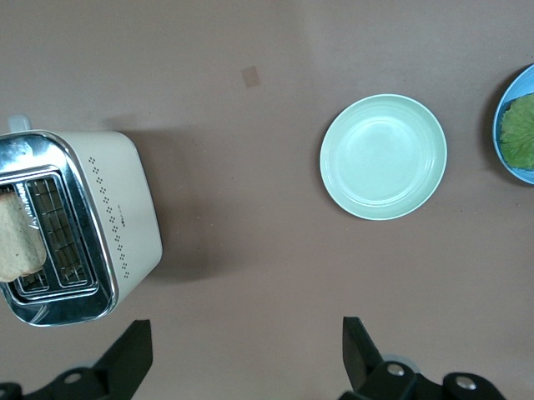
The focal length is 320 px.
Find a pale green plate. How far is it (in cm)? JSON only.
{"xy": [385, 146], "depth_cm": 52.1}
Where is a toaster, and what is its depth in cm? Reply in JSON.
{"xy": [80, 185], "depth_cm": 37.9}
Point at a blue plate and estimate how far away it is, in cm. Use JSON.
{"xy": [521, 87], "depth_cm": 49.1}
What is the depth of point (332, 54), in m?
0.501
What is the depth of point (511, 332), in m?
0.584
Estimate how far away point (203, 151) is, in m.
0.542
